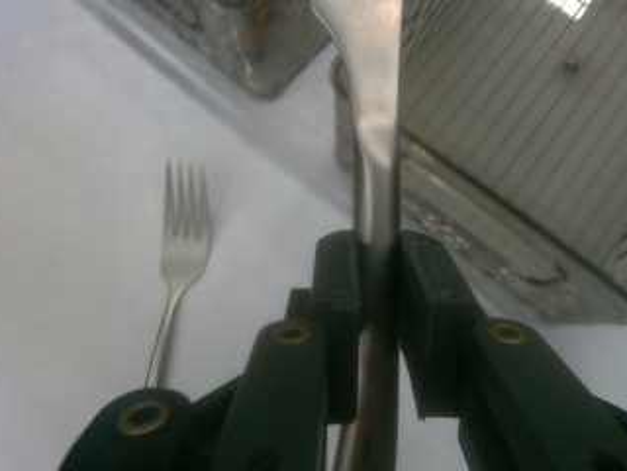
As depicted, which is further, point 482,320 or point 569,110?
point 569,110

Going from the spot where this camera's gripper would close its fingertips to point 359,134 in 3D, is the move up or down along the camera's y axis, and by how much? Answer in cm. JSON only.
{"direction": "up", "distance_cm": 2.9}

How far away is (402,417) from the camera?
0.664 feet

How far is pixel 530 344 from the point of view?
6.5cm

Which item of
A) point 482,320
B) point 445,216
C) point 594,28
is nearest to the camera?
point 482,320

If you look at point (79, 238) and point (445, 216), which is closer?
point (445, 216)

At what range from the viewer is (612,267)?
0.204 m

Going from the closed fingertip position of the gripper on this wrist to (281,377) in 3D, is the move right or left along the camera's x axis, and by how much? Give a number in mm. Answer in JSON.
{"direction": "left", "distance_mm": 20}

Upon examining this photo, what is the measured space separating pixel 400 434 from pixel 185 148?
18.4 centimetres

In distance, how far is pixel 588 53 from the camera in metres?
0.235

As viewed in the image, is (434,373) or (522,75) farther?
(522,75)

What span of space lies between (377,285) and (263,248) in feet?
0.452

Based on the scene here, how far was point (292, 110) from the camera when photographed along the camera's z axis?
23.6cm

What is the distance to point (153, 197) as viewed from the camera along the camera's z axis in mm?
229

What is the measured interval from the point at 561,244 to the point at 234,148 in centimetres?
16.5

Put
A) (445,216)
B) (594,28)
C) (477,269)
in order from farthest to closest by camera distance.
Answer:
(594,28)
(477,269)
(445,216)

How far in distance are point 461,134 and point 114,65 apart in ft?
0.647

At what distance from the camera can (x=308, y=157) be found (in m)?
0.230

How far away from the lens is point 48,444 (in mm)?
208

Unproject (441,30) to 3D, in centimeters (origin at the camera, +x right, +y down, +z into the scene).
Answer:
(7.4, -11.8, 24.0)

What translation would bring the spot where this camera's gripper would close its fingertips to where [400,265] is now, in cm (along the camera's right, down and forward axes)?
(0.3, -0.2, -2.1)

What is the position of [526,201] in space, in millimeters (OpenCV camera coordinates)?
(113, -18, 219)

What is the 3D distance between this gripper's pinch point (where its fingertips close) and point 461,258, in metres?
0.121

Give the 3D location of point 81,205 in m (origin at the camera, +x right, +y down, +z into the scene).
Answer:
(-0.122, -0.016, 0.230)

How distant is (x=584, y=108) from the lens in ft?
0.749

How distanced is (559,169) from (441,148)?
65mm

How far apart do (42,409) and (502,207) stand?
22.8 cm
